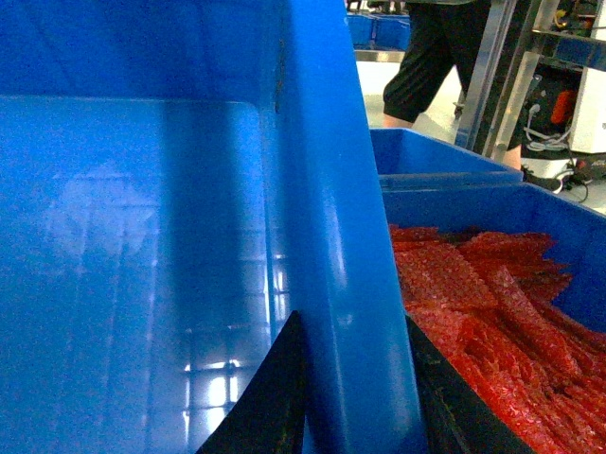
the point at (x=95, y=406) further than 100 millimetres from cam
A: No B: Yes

B

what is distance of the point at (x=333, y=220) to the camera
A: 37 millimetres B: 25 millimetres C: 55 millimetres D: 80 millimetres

D

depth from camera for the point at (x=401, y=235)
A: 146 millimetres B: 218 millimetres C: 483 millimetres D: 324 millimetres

C

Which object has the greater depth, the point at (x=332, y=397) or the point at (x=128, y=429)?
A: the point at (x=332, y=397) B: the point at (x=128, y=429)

B

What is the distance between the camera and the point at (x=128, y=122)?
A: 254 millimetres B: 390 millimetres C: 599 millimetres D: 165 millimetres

A

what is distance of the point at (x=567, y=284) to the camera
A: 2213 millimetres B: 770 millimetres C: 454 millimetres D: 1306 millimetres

C

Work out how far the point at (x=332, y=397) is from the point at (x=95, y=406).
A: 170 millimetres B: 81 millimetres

A

